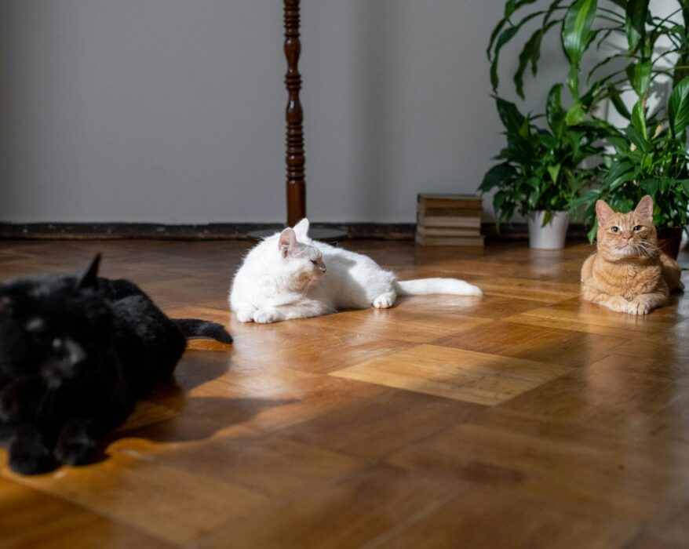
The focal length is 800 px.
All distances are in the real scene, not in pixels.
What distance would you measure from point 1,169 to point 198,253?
128 centimetres

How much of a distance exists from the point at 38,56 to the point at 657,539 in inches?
152

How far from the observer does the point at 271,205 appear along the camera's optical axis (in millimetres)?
4180

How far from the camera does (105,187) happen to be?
410 centimetres

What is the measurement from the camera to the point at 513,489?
1.03 meters

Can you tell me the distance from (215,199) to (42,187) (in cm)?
87

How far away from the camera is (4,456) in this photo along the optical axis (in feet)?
3.72

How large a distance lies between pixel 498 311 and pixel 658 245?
1103 millimetres

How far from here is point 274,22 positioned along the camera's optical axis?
4035 mm

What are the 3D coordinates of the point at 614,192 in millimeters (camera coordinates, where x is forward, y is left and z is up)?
(3170, -1068, 324)

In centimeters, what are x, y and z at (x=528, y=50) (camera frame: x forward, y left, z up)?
(371, -85, 104)

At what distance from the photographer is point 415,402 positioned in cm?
141

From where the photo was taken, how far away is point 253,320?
2.13m

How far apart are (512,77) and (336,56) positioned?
92cm

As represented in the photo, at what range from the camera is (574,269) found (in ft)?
10.4

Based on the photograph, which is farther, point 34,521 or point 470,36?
point 470,36

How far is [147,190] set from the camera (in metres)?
4.12

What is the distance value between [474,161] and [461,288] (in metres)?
1.87

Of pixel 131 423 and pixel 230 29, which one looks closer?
pixel 131 423

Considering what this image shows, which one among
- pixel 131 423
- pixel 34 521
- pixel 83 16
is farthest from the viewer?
pixel 83 16

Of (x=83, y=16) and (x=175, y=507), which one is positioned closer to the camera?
(x=175, y=507)

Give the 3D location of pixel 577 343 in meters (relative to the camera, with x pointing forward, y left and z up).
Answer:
(1.89, -0.55, -0.16)

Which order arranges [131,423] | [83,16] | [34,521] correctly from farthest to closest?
[83,16], [131,423], [34,521]
